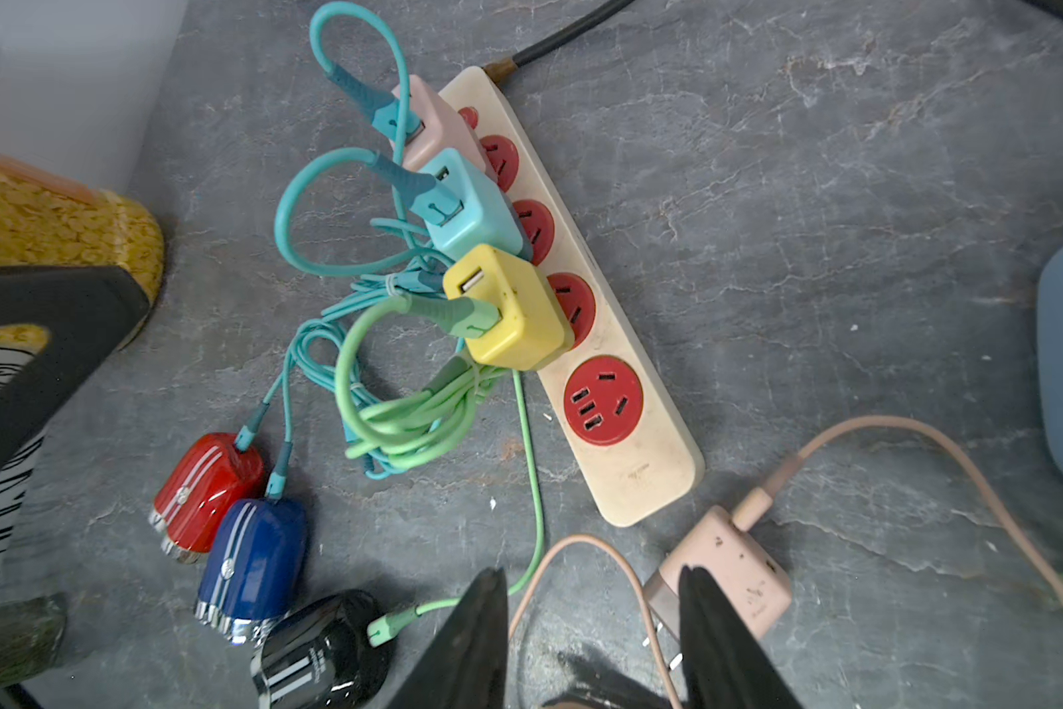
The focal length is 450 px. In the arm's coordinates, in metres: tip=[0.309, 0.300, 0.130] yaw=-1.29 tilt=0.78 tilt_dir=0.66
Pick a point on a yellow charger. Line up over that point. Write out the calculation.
Yellow charger: pixel (514, 315)
Going straight down, the gripper lands at: (684, 520)
Gap right in the picture ≈ -0.045 m
Gap up in the picture ≈ 0.072 m
Picture right, in the arm's axes = (cos(yaw), sin(yaw)) = (cos(-1.29), sin(-1.29)) = (0.277, -0.961)
Picture up, in the arm's axes = (-sin(yaw), cos(yaw)) = (0.961, 0.277)
Move = gap right × picture right + gap up × picture up = -0.045 × (0.277, -0.961) + 0.072 × (0.961, 0.277) = (0.057, 0.063) m
Goal = tip + move = (0.309, 0.300) + (0.057, 0.063) = (0.366, 0.363) m
Distance to move = √(0.057² + 0.063²) = 0.085 m
Lined up before moving (within 0.02 m)? 0.085 ≥ 0.02, so no
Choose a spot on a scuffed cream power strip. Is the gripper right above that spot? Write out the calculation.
Scuffed cream power strip: pixel (641, 471)
Going straight down, the gripper lands at: (684, 520)
Gap right in the picture ≈ -0.013 m
Gap up in the picture ≈ 0.020 m
Picture right, in the arm's axes = (cos(yaw), sin(yaw)) = (cos(-1.29), sin(-1.29)) = (0.277, -0.961)
Picture up, in the arm's axes = (-sin(yaw), cos(yaw)) = (0.961, 0.277)
Move = gap right × picture right + gap up × picture up = -0.013 × (0.277, -0.961) + 0.020 × (0.961, 0.277) = (0.016, 0.018) m
Goal = tip + move = (0.309, 0.300) + (0.016, 0.018) = (0.325, 0.318) m
Distance to move = √(0.016² + 0.018²) = 0.024 m
Lined up (within 0.02 m)? 0.024 ≥ 0.02, so no
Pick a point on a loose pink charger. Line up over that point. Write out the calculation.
Loose pink charger: pixel (734, 559)
Going straight down, the gripper lands at: (684, 520)
Gap right in the picture ≈ 0.023 m
Gap up in the picture ≈ -0.009 m
Picture right, in the arm's axes = (cos(yaw), sin(yaw)) = (cos(-1.29), sin(-1.29)) = (0.277, -0.961)
Picture up, in the arm's axes = (-sin(yaw), cos(yaw)) = (0.961, 0.277)
Move = gap right × picture right + gap up × picture up = 0.023 × (0.277, -0.961) + (-0.009) × (0.961, 0.277) = (-0.002, -0.025) m
Goal = tip + move = (0.309, 0.300) + (-0.002, -0.025) = (0.307, 0.275) m
Distance to move = √((-0.002)² + (-0.025)²) = 0.025 m
Lined up before moving (within 0.02 m)? 0.025 ≥ 0.02, so no
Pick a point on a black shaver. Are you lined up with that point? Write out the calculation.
Black shaver: pixel (320, 656)
Going straight down, the gripper lands at: (684, 520)
Gap right in the picture ≈ -0.179 m
Gap up in the picture ≈ -0.066 m
Picture right, in the arm's axes = (cos(yaw), sin(yaw)) = (cos(-1.29), sin(-1.29)) = (0.277, -0.961)
Picture up, in the arm's axes = (-sin(yaw), cos(yaw)) = (0.961, 0.277)
Move = gap right × picture right + gap up × picture up = -0.179 × (0.277, -0.961) + (-0.066) × (0.961, 0.277) = (-0.113, 0.154) m
Goal = tip + move = (0.309, 0.300) + (-0.113, 0.154) = (0.196, 0.454) m
Distance to move = √((-0.113)² + 0.154²) = 0.191 m
Lined up (within 0.02 m)? 0.191 ≥ 0.02, so no
